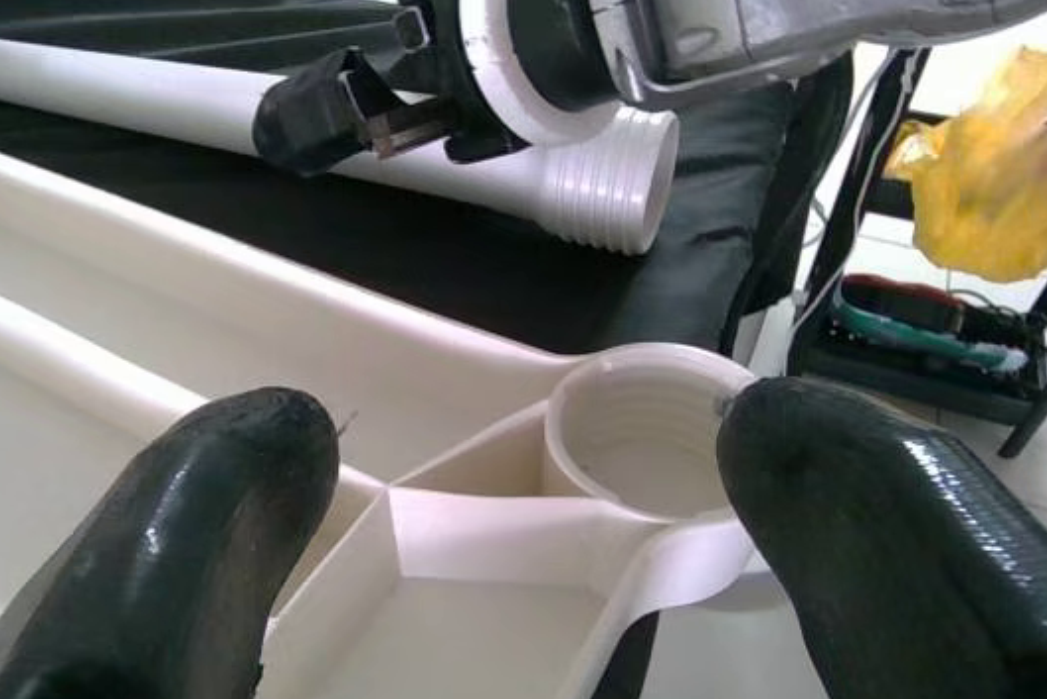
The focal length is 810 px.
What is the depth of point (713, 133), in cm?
43.6
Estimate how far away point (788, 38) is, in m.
0.178
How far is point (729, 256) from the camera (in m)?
0.340
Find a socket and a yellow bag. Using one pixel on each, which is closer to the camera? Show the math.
Socket: at (652, 446), depth ≈ 21.6 cm
Yellow bag: at (1008, 159), depth ≈ 76.8 cm
Comparison: 21.6 < 76.8
Closer: socket
